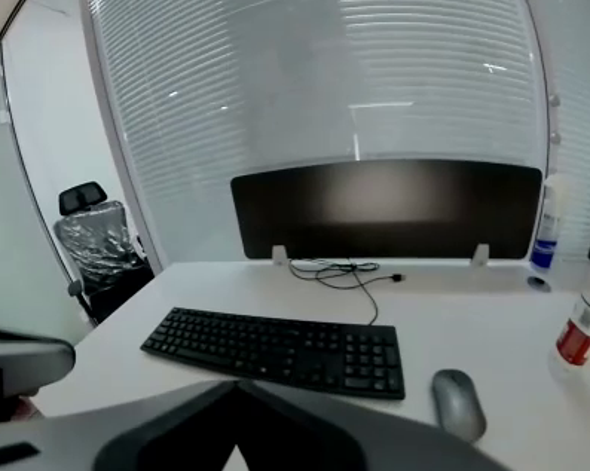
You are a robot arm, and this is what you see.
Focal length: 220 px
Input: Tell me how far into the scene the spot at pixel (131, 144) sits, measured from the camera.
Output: 0.618 m
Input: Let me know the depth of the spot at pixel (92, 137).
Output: 1.454 m
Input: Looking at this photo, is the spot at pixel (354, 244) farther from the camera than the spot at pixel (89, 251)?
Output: no
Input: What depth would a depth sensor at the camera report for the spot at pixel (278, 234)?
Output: 0.604 m
